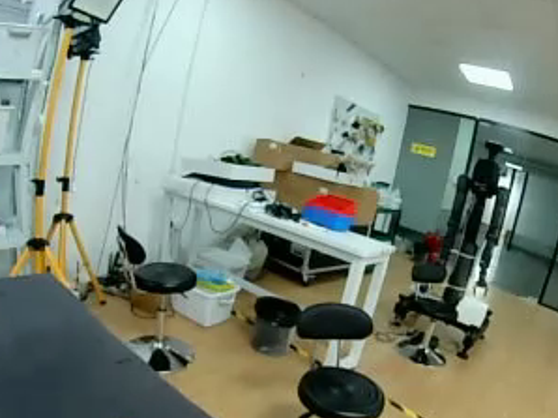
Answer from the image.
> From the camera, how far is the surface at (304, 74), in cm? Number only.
386.2
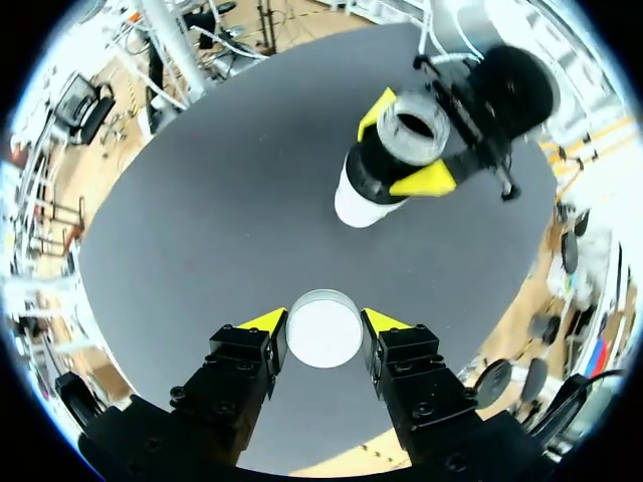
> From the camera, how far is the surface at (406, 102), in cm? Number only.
8.8
